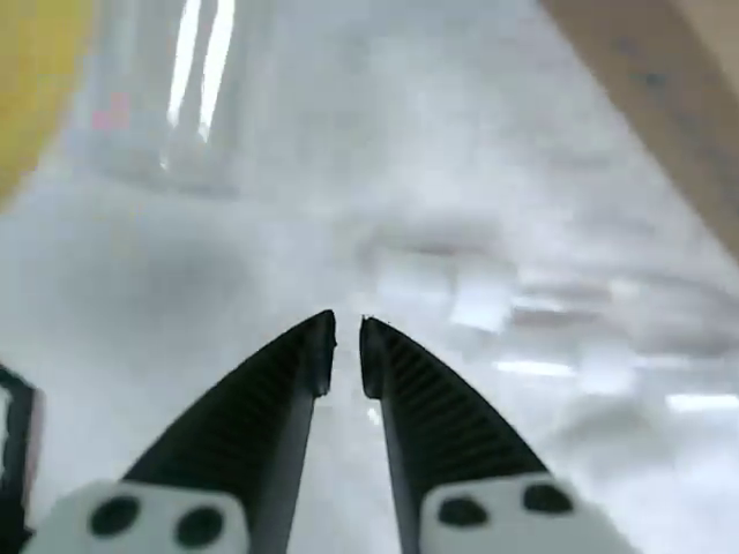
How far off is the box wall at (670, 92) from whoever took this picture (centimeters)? 15.0 cm.
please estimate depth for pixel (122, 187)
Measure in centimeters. 16.2 cm.
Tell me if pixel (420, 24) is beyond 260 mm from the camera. No.
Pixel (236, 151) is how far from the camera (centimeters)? 15.9 cm.
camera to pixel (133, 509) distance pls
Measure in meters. 0.074 m.
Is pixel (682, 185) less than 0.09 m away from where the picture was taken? No.
